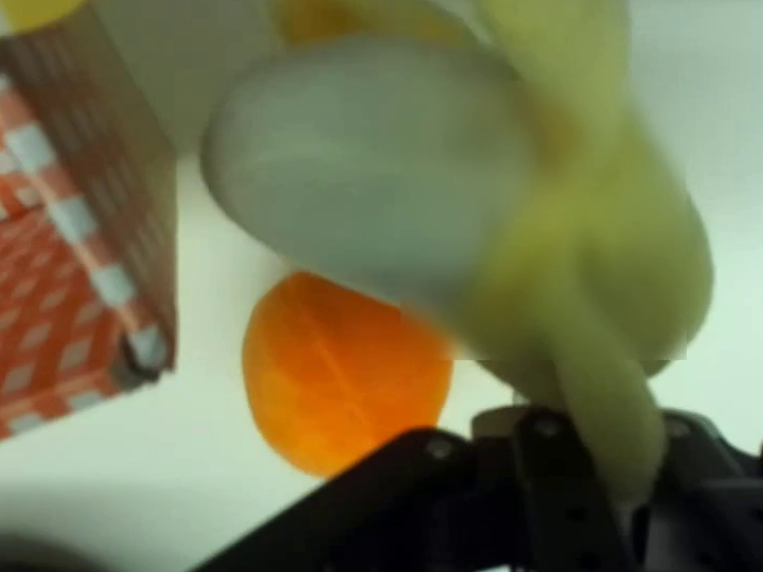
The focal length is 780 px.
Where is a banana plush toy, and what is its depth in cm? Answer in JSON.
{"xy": [433, 158], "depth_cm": 12.3}
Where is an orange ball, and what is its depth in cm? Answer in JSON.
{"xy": [343, 359], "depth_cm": 18.2}
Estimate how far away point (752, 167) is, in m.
0.20
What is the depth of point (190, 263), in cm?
21.2
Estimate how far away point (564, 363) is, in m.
0.12
